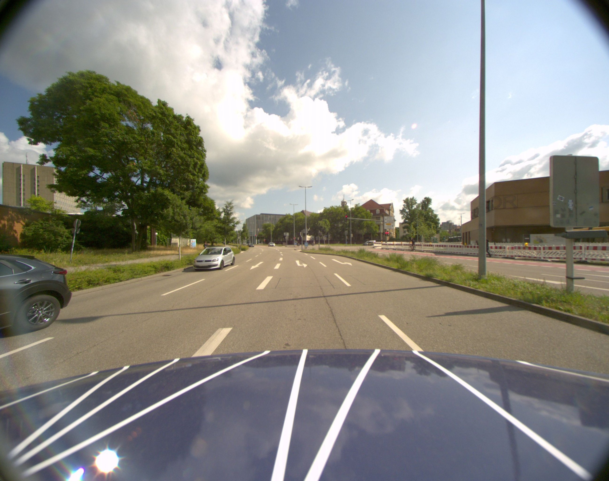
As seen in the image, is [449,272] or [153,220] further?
[153,220]

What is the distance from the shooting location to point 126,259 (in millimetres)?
18670

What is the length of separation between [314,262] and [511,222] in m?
21.6

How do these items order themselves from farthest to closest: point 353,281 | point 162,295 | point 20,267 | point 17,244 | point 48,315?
point 17,244
point 353,281
point 162,295
point 48,315
point 20,267

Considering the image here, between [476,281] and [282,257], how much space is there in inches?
698

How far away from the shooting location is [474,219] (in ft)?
105

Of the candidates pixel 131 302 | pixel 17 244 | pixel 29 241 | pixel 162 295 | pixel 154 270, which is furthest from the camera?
pixel 29 241

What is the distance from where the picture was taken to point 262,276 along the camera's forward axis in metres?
11.0

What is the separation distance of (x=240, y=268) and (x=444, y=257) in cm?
1835

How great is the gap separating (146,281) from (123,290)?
1830mm

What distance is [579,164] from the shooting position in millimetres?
4736

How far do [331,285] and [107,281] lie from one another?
9000 mm

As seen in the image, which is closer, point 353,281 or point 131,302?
point 131,302

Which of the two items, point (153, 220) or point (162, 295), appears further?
point (153, 220)

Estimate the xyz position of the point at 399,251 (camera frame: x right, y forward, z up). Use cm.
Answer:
(1261, 2867, -117)

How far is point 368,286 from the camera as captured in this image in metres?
7.74

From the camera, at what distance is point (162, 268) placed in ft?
39.9

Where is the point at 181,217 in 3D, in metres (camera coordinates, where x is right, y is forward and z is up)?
(-8.85, 15.20, 1.79)

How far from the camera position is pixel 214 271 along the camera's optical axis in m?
13.6

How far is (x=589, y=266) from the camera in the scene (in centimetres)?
1274

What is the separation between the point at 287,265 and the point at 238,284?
6672 mm

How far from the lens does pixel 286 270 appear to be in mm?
12660

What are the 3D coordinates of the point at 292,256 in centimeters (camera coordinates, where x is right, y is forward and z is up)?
(-148, 2377, -154)
